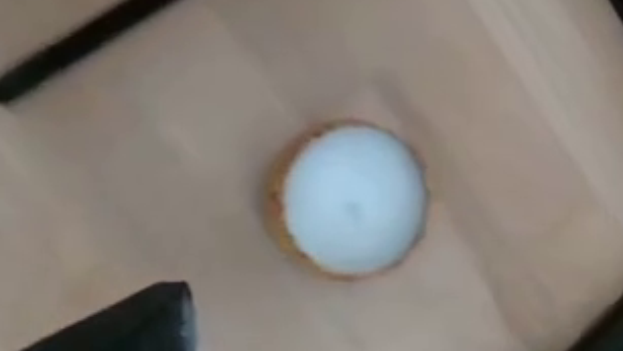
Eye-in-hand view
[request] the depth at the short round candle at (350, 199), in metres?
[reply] around 0.243 metres
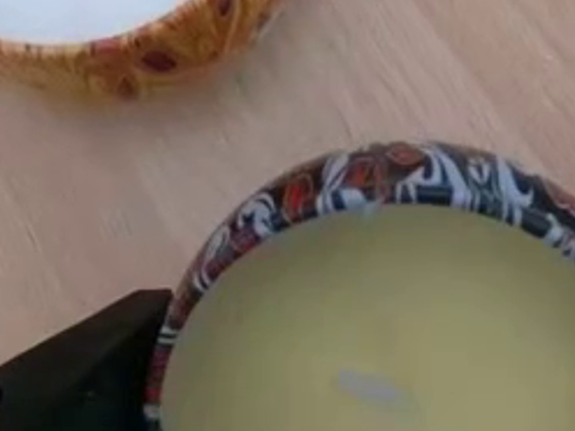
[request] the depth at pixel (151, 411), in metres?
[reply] around 0.087 metres
